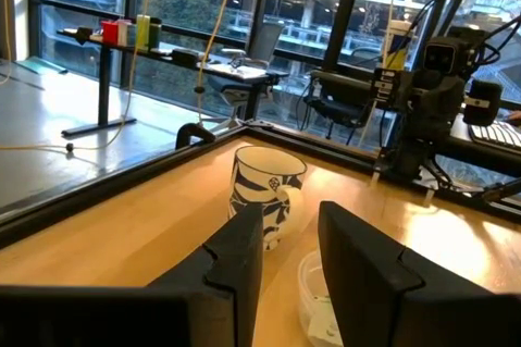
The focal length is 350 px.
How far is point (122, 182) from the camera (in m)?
0.487
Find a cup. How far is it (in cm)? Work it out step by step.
Pixel: (270, 171)
Opposite edges: (231, 195), (302, 201)
Span in pixels = √((302 − 231)² + (201 − 195)²) = 71 px
True span ≈ 8.1 cm
Distance = focal length × true span / span in pixels = 350 × 8.1 / 71 = 39.9 cm
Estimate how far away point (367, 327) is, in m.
0.071
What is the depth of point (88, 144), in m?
2.401
